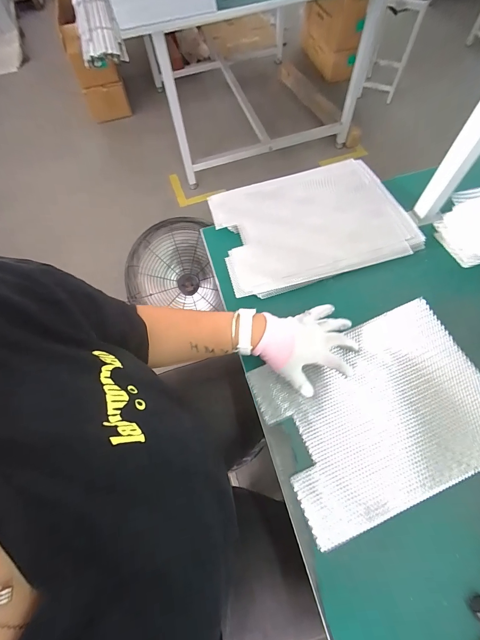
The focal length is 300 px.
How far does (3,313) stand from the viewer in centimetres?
20.6

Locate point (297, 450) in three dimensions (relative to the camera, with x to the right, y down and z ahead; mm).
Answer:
(85, 190, 433)

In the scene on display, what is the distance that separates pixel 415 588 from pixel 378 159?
2331mm

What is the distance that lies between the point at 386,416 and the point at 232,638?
0.420 metres

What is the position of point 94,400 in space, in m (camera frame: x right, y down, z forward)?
(-0.120, 0.067, 0.245)

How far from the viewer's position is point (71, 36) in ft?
5.548

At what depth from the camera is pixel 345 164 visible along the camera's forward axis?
2.120 ft

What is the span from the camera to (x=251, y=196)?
24.57 inches

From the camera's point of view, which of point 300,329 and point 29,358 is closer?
point 29,358

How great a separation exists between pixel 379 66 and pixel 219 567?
97.79 inches

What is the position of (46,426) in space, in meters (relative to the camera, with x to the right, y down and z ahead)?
(-0.133, 0.073, 0.203)

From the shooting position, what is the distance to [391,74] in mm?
1800

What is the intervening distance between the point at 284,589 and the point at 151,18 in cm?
158.5

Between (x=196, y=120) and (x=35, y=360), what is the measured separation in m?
1.958

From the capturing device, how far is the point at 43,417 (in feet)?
0.673

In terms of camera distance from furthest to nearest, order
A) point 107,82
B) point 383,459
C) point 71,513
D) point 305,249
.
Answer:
1. point 107,82
2. point 305,249
3. point 383,459
4. point 71,513

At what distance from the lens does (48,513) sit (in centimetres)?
18.0

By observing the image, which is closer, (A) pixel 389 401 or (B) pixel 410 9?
(A) pixel 389 401

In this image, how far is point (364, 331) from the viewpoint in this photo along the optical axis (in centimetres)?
50.0

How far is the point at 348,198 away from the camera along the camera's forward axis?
60.0 centimetres

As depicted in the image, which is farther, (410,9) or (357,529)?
(410,9)

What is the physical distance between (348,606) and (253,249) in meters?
0.537

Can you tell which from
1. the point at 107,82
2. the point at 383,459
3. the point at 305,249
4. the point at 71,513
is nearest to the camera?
the point at 71,513
